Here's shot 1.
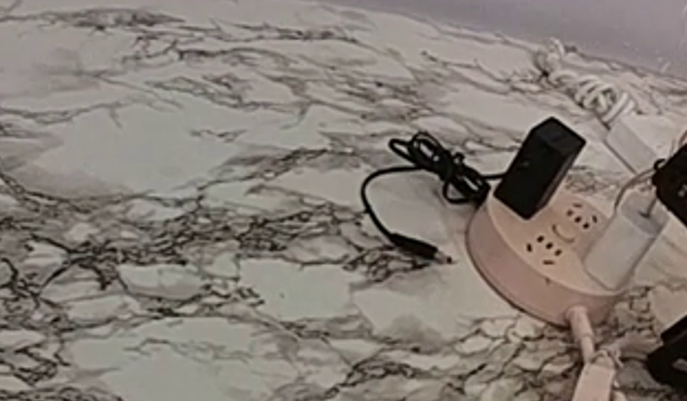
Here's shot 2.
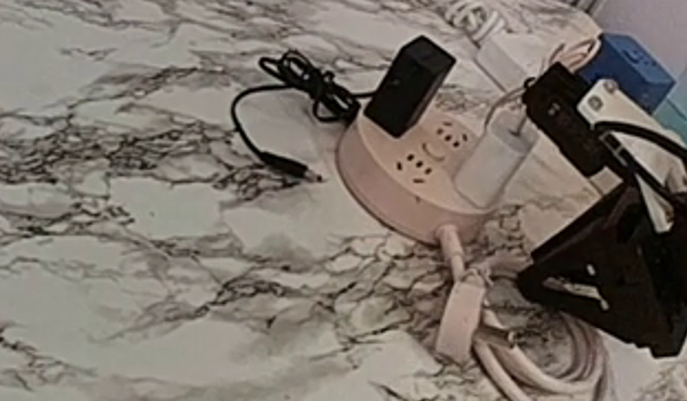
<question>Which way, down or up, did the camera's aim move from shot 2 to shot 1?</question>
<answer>up</answer>
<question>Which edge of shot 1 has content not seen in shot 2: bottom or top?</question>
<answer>top</answer>
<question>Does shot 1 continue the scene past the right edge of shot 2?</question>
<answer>no</answer>
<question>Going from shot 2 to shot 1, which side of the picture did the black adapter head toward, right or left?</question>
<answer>right</answer>
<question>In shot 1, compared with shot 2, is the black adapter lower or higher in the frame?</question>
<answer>lower</answer>
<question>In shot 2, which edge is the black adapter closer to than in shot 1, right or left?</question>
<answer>left</answer>
